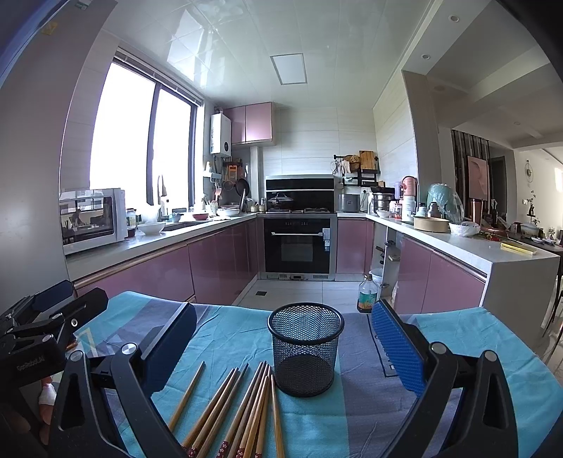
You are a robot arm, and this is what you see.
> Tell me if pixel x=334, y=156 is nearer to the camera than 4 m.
yes
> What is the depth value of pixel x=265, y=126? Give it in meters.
roughly 2.458 m
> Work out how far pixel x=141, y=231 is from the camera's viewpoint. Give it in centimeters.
roughly 103.4 cm
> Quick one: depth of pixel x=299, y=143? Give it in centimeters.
roughly 267.4 cm
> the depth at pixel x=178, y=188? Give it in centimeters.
roughly 206.9 cm
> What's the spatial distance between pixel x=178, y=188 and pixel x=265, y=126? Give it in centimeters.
roughly 132.2 cm
